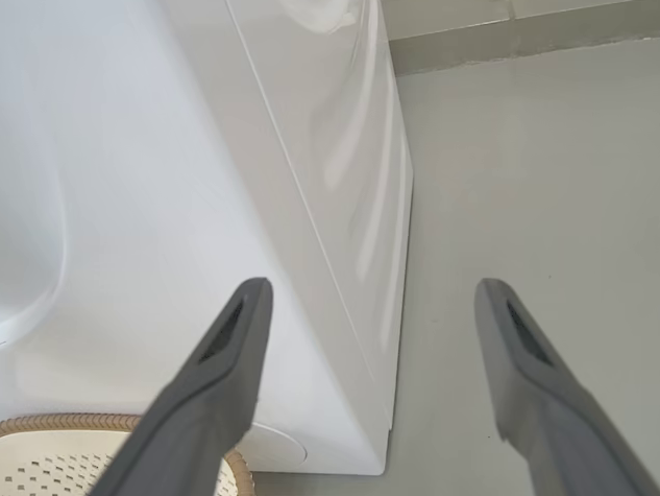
Find the depth of the spot at pixel (46, 90). [inches] 8.2
Distance of the spot at pixel (82, 164) from the lens? [inches] 9.2
nearer the camera? the spot at pixel (59, 276) or the spot at pixel (80, 39) spot at pixel (80, 39)
What's the depth to the spot at pixel (82, 376)? [inches] 15.2
For the spot at pixel (659, 409) and the spot at pixel (553, 91), whose distance to the camera is larger? spot at pixel (553, 91)
